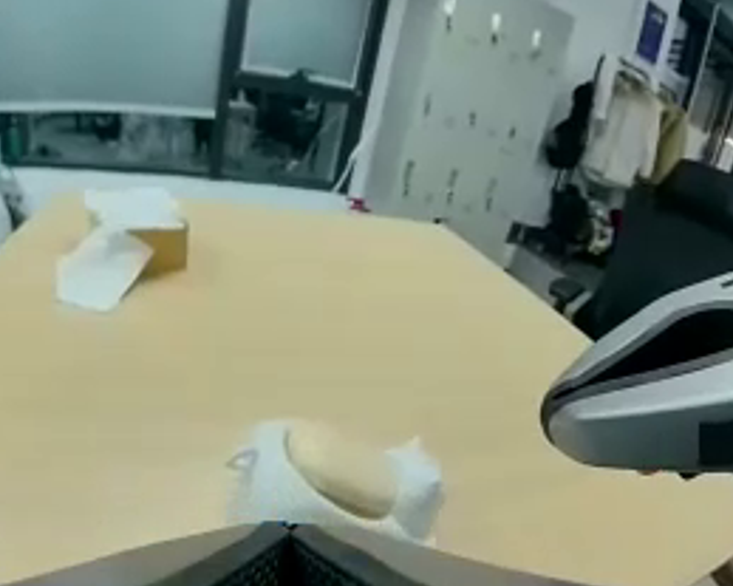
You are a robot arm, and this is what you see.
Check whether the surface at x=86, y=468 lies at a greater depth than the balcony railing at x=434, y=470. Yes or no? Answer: not in the image
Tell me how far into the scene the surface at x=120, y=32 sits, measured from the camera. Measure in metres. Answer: 2.012
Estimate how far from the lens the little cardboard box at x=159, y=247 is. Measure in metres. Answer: 0.540
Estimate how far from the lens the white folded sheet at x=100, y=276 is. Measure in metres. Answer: 0.466
